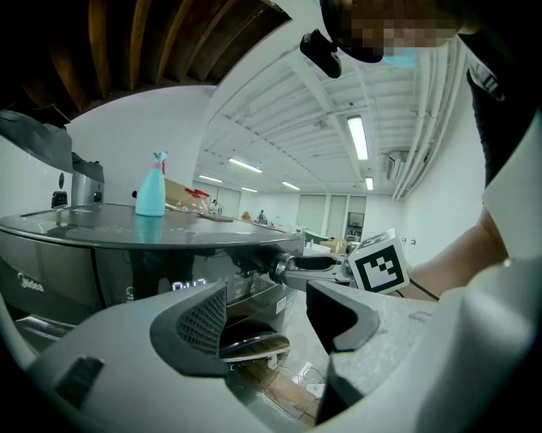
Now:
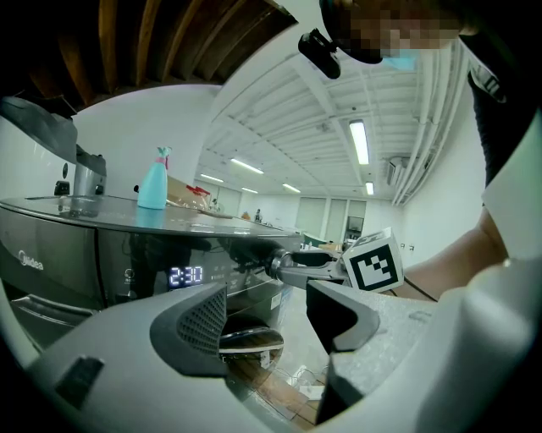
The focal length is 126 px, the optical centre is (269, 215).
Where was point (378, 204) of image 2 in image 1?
[379, 199]
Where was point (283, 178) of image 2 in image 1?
[282, 176]
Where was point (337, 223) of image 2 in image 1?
[338, 219]
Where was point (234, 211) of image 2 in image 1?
[234, 211]
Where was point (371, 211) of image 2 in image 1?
[371, 206]
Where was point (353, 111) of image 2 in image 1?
[350, 106]
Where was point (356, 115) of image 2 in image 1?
[353, 110]
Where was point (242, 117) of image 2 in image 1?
[239, 116]
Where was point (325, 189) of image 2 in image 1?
[325, 185]
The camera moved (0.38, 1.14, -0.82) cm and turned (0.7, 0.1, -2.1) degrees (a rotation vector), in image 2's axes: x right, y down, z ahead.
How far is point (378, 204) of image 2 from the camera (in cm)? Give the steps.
In image 1: (379, 199)
Lens distortion: too large to triangulate
Depth by eye ≈ 407.7 cm
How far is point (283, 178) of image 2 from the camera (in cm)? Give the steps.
In image 1: (282, 176)
Lens distortion: small
Without the rotation = (282, 176) rotated by (-0.7, -0.1, 2.1) degrees = (283, 178)
Parallax in x = 283 - 283 = 0 px, too small to triangulate
Depth by eye ≈ 518.6 cm
